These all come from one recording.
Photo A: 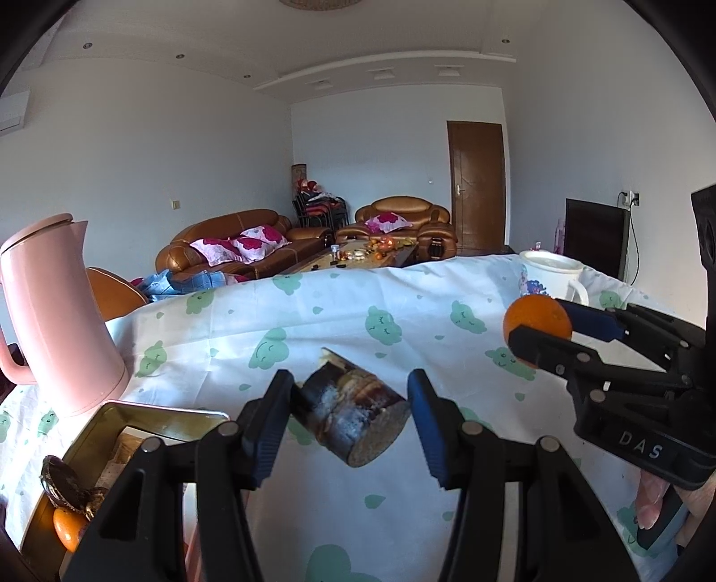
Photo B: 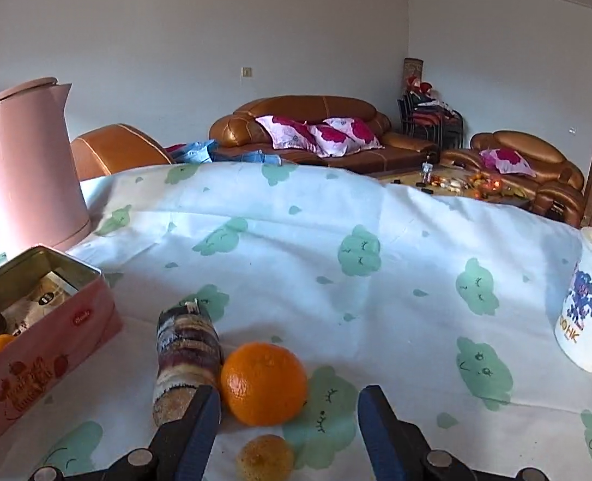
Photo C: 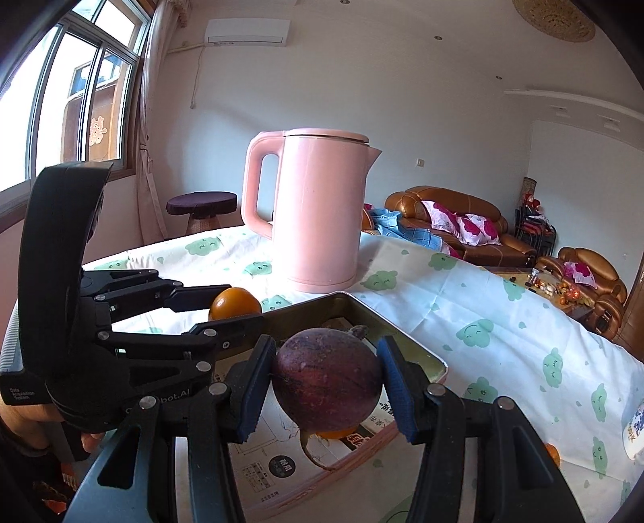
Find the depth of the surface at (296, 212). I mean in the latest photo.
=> About 0.3m
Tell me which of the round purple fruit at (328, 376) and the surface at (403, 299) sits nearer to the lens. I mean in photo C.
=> The round purple fruit at (328, 376)
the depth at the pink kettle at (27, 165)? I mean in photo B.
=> About 0.3m
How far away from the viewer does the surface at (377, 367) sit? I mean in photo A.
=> About 0.3m
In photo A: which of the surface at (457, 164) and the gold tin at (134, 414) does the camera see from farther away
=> The surface at (457, 164)
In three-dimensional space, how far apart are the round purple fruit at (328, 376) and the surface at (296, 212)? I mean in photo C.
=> About 0.3m
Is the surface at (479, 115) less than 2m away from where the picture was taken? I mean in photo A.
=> No
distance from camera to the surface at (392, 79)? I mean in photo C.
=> About 2.0m
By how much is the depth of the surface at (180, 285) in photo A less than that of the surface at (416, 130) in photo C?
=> 1.1m
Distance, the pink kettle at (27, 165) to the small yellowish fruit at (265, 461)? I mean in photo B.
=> About 0.4m
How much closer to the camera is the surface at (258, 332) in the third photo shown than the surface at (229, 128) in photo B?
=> 2.3m
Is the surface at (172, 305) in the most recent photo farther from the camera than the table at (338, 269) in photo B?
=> No
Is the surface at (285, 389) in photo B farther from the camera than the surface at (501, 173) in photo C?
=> No
